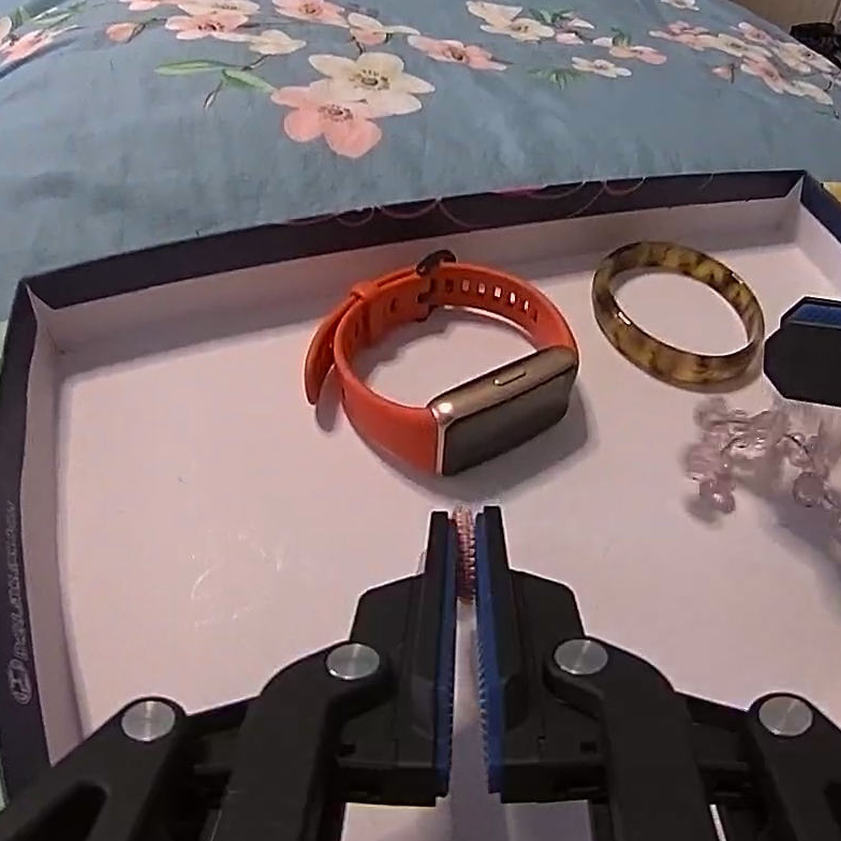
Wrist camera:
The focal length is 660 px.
> To reach the tray located at column 187, row 529, does the orange smartwatch need to go left or right, judging by the image?
left
> Is the orange smartwatch thinner than 20 centimeters in width? True or false?
true
